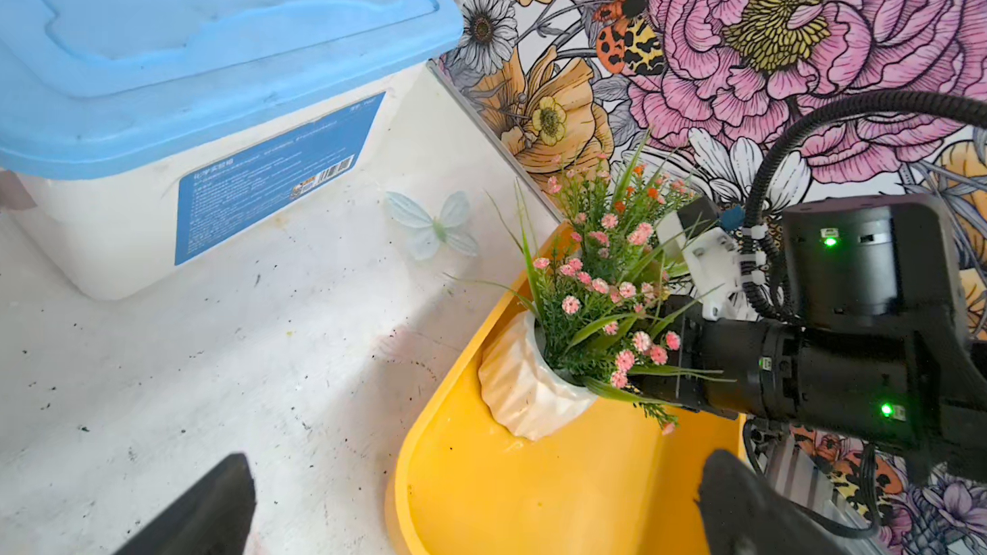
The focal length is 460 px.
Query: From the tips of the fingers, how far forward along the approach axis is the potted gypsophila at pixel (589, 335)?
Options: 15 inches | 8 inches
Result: 8 inches
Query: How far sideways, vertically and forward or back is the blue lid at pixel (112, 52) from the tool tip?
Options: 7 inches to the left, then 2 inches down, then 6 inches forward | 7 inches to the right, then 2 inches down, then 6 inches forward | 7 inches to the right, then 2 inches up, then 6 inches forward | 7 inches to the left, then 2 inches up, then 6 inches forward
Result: 7 inches to the left, then 2 inches up, then 6 inches forward
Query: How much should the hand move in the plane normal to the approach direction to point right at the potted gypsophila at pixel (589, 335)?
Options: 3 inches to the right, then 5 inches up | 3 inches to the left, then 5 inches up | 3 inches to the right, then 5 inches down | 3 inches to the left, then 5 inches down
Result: 3 inches to the right, then 5 inches down
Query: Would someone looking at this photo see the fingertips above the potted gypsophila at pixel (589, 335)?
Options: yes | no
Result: no
